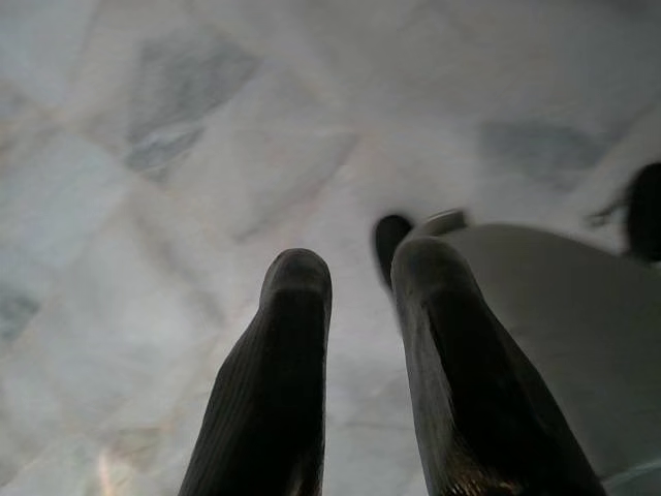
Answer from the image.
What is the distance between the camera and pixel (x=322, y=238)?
Approx. 63.0 cm
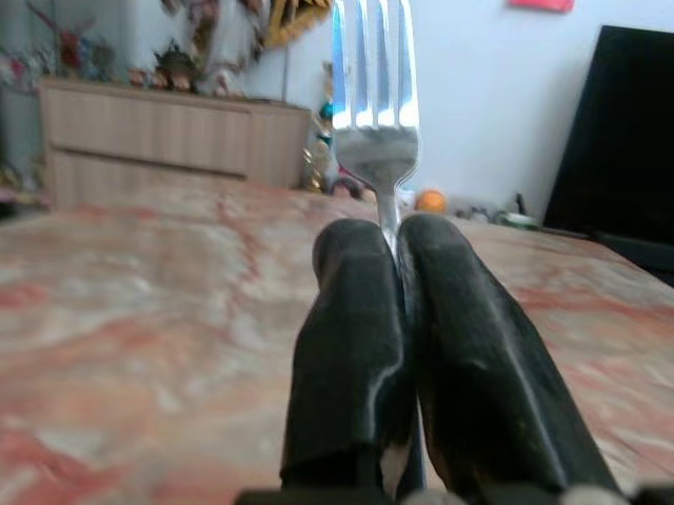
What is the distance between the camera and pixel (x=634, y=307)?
Approx. 50.3 cm
